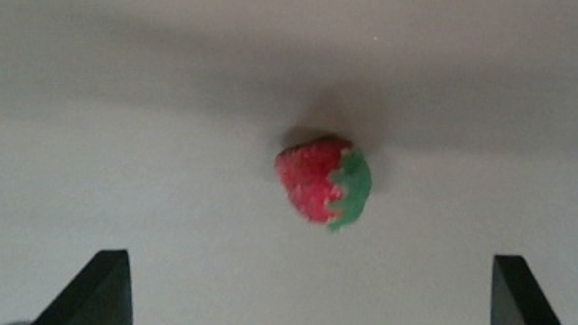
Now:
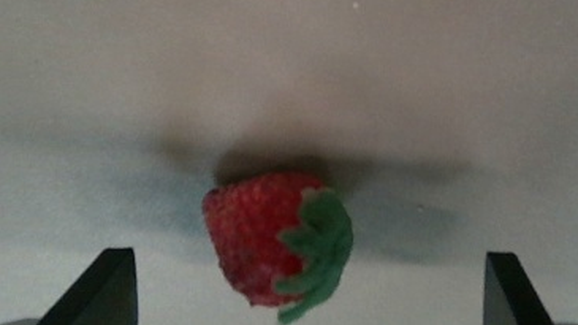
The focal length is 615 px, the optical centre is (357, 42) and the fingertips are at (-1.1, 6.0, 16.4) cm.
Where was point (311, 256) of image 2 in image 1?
[347, 189]
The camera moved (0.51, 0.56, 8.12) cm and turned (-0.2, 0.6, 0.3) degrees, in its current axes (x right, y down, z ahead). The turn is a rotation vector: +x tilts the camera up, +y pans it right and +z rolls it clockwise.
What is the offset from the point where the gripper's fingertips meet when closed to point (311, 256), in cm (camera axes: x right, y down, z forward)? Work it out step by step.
Same point in image 1: (347, 189)
Lens distortion: small
Corrected for the turn = (347, 189) rotated by (0.2, -0.6, -0.3) degrees = (341, 187)
Parallax in y = 187 - 256 = -69 px
Pixels from centre = 187 - 42 = 145 px
Depth = (focal length * move down - pixels from centre * move ahead) / parallax = (615 * 0.56 - 145 * 8.12) / (-69) = (344.4 - 1177.4) / (-69) = -833 / (-69) = 12.1 cm
Right of the camera = (x - centre x) * depth / focal length = (311 - 357) * 12.1 / 615 = -0.9 cm
Down from the camera = (y - centre y) * depth / focal length = (256 - 42) * 12.1 / 615 = 4.2 cm
Offset = (right, down, depth) - fingertips = (-0.9, 4.2, 12.1) - (-1.1, 6.0, 16.4) = (0.2, -1.8, -4.3) cm
Would the fingertips close on that exact spot? no
